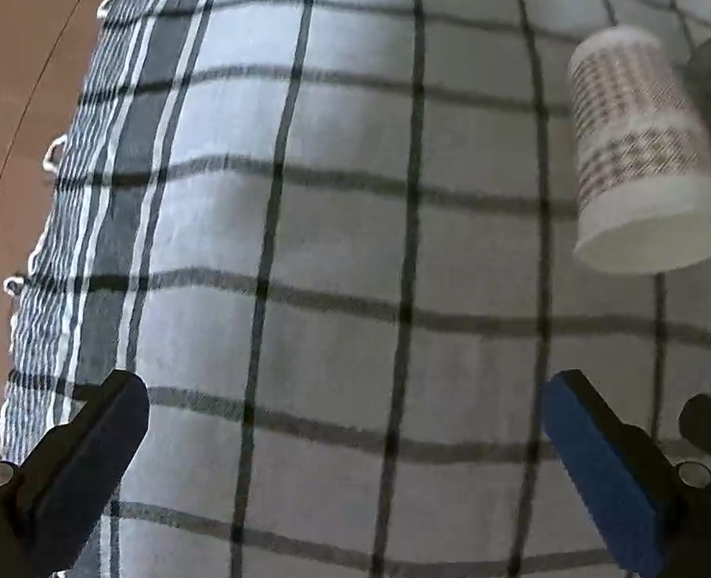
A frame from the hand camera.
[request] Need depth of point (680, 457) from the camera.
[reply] 17.8 cm
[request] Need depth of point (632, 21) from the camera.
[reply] 22.1 cm
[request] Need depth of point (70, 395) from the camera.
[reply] 19.6 cm
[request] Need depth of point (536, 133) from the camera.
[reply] 20.9 cm
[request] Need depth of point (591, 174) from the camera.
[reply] 16.3 cm
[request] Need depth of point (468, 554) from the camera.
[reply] 17.7 cm
